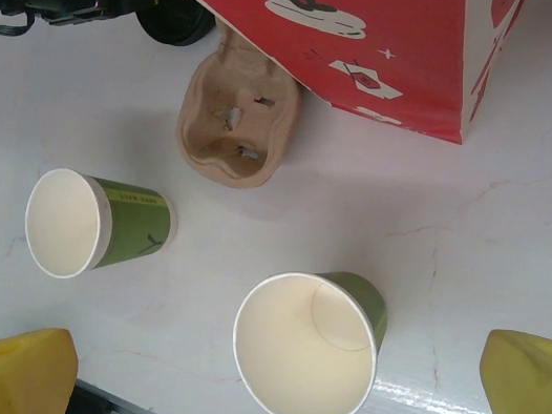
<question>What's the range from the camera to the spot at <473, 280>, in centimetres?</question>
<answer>29.7 cm</answer>
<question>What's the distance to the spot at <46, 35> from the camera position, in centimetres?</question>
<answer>50.8 cm</answer>
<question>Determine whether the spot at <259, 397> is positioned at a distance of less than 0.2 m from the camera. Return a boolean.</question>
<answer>false</answer>
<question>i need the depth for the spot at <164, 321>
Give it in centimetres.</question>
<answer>41.6 cm</answer>
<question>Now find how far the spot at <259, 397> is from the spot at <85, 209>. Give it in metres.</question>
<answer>0.244 m</answer>
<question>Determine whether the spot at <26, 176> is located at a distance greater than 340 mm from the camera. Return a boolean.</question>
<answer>true</answer>
